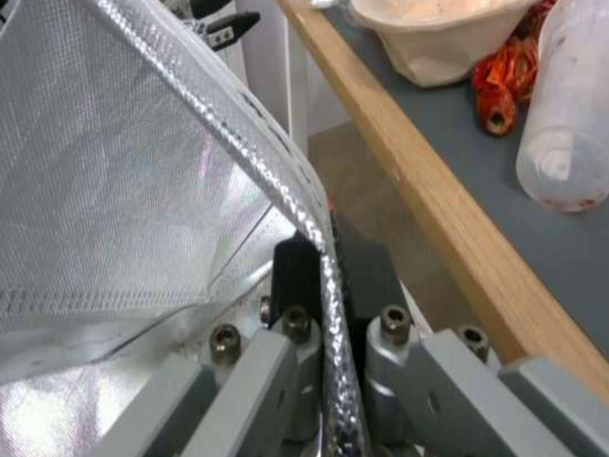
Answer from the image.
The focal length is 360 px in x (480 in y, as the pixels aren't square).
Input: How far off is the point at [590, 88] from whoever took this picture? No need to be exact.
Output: ~24 centimetres.
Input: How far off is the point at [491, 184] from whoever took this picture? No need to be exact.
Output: ~29 centimetres.
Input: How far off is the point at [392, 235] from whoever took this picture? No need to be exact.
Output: ~126 centimetres.
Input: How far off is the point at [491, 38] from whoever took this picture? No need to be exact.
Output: ~33 centimetres.
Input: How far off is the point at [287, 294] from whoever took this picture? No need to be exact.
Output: ~10 centimetres.
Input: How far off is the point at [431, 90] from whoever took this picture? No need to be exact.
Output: ~37 centimetres.
